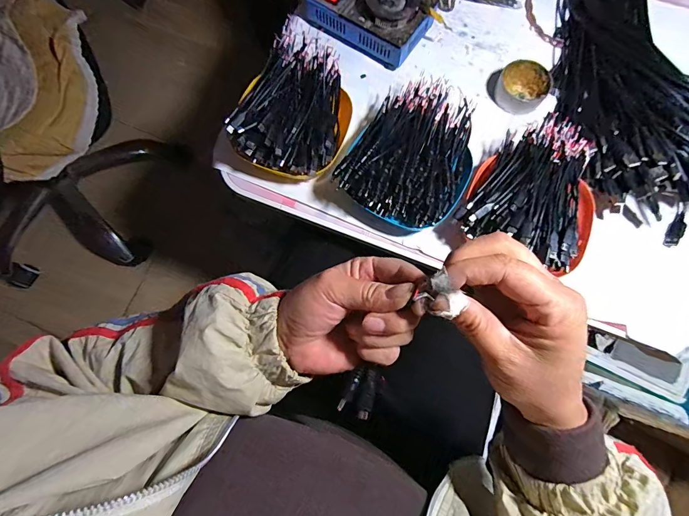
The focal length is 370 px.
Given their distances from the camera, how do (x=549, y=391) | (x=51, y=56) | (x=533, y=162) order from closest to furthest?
(x=549, y=391), (x=533, y=162), (x=51, y=56)

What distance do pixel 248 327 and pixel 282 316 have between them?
27 mm

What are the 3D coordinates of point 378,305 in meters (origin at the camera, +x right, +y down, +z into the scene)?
(0.021, 0.030, 0.229)

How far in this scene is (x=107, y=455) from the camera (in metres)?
0.214

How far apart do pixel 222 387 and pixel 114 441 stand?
0.067 meters

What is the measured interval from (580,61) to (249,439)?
574 millimetres

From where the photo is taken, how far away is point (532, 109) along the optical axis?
477 mm

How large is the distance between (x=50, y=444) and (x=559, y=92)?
2.029 feet

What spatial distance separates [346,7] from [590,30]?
320mm

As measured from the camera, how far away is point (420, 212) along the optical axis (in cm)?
40.6

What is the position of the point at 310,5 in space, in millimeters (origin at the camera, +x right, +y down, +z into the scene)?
(-45, -336, 489)

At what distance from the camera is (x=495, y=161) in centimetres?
43.2

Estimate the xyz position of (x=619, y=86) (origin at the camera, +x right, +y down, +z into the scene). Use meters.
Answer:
(0.329, -0.206, 0.439)

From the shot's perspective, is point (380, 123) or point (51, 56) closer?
point (380, 123)

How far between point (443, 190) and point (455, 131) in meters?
0.081

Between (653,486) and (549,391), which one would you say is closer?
(549,391)

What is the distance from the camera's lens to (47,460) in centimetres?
20.2

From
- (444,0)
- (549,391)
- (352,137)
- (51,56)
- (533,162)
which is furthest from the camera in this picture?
(51,56)

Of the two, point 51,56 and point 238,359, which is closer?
point 238,359

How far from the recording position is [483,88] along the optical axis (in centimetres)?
48.9

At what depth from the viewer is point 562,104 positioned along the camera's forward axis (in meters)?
0.477

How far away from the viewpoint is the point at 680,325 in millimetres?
413

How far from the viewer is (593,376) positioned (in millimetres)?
660
